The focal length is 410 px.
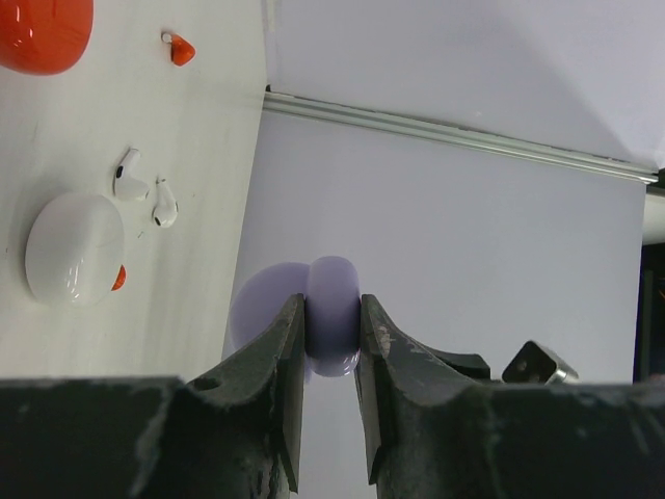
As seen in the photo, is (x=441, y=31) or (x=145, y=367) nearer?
(x=145, y=367)

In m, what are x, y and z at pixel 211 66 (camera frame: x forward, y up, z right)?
(0.367, 0.166, -0.116)

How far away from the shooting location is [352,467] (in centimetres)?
80.8

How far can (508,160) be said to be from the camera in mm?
912

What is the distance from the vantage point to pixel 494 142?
896mm

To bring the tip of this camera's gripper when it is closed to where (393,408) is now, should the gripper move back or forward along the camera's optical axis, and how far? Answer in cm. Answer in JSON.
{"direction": "back", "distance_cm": 7.5}

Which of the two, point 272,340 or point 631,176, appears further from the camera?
point 631,176

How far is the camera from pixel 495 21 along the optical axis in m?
0.57

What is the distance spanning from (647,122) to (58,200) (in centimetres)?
95.8

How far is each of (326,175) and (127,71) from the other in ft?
2.18

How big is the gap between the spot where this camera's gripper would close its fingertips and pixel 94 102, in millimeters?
138

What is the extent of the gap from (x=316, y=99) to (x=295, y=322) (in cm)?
81.5

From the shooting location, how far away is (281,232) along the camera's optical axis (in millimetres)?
834

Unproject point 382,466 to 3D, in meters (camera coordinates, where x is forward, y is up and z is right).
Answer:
(0.090, -0.048, 0.010)

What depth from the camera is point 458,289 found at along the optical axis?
870 millimetres

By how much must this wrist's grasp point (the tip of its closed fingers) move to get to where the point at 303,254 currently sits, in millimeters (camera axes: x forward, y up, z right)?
(686, 8, -69)

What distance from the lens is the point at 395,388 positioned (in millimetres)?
72

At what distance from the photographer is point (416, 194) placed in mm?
879

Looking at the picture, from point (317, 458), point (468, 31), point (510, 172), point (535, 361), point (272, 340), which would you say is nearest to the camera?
point (272, 340)

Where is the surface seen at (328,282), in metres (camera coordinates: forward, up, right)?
(0.143, -0.012, -0.003)

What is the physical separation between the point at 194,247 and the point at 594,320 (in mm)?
893

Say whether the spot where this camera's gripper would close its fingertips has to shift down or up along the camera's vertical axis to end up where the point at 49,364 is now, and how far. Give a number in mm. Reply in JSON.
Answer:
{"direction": "down", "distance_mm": 31}

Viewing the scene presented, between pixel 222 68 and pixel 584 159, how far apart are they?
0.85 meters

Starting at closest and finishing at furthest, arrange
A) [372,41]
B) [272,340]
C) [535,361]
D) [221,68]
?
[272,340], [535,361], [221,68], [372,41]

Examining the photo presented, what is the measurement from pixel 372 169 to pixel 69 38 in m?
0.77

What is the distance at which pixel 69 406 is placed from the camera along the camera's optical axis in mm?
33
